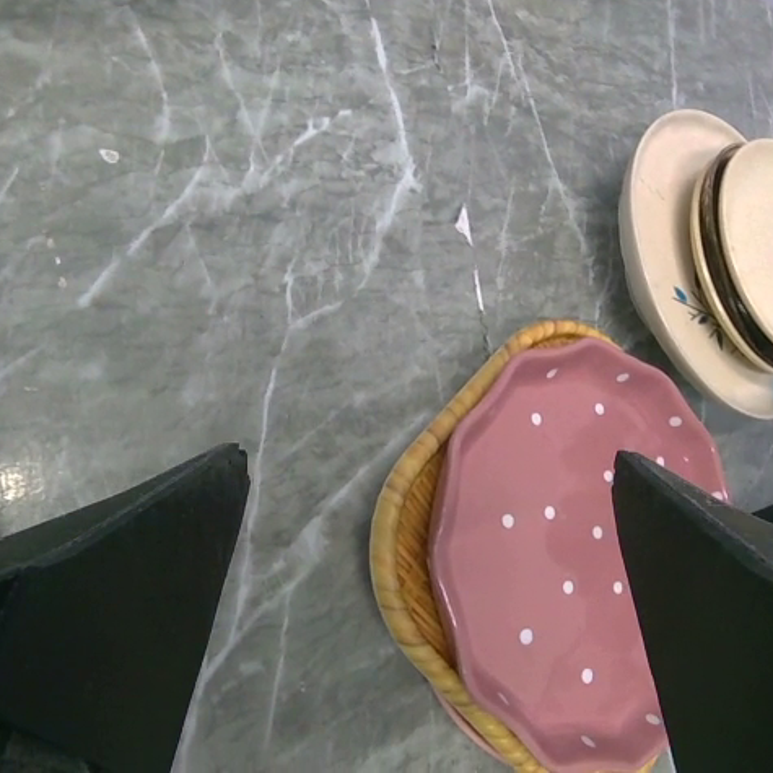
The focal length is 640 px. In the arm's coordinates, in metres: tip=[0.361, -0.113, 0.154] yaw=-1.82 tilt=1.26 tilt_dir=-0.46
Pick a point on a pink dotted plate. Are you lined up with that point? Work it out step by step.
Pink dotted plate: at (526, 560)
Spot straight below the gripper: (255, 515)
Offset right in the image ~ 0.112 m
Offset up in the image ~ -0.016 m
Image right, in the arm's axes = (cos(yaw), sin(yaw)) = (cos(-1.82), sin(-1.82)) = (-0.247, -0.969)
Image up, in the arm's axes = (-sin(yaw), cos(yaw)) = (0.969, -0.247)
Move = offset right * image right + offset up * image up = 0.112 * (-0.247, -0.969) + (-0.016) * (0.969, -0.247) = (-0.043, -0.105) m
New position = tip + move = (0.361, -0.113) + (-0.043, -0.105) = (0.318, -0.218) m
Length of the move = sqrt((-0.043)**2 + (-0.105)**2) = 0.113 m
Lined up (within 0.02 m)? 0.113 >= 0.02, so no
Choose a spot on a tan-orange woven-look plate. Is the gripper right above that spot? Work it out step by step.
Tan-orange woven-look plate: at (402, 593)
Spot straight below the gripper: (255, 515)
Offset right in the image ~ 0.055 m
Offset up in the image ~ -0.029 m
Image right, in the arm's axes = (cos(yaw), sin(yaw)) = (cos(-1.82), sin(-1.82)) = (-0.247, -0.969)
Image up, in the arm's axes = (-sin(yaw), cos(yaw)) = (0.969, -0.247)
Move = offset right * image right + offset up * image up = 0.055 * (-0.247, -0.969) + (-0.029) * (0.969, -0.247) = (-0.042, -0.046) m
New position = tip + move = (0.361, -0.113) + (-0.042, -0.046) = (0.319, -0.159) m
Length of the move = sqrt((-0.042)**2 + (-0.046)**2) = 0.062 m
Lined up (within 0.02 m)? 0.062 >= 0.02, so no
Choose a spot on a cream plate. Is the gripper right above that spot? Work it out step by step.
Cream plate: at (685, 139)
Spot straight below the gripper: (255, 515)
Offset right in the image ~ 0.233 m
Offset up in the image ~ 0.250 m
Image right, in the arm's axes = (cos(yaw), sin(yaw)) = (cos(-1.82), sin(-1.82)) = (-0.247, -0.969)
Image up, in the arm's axes = (-sin(yaw), cos(yaw)) = (0.969, -0.247)
Move = offset right * image right + offset up * image up = 0.233 * (-0.247, -0.969) + 0.250 * (0.969, -0.247) = (0.185, -0.288) m
New position = tip + move = (0.361, -0.113) + (0.185, -0.288) = (0.546, -0.401) m
Length of the move = sqrt(0.185**2 + (-0.288)**2) = 0.342 m
Lined up (within 0.02 m)? 0.342 >= 0.02, so no
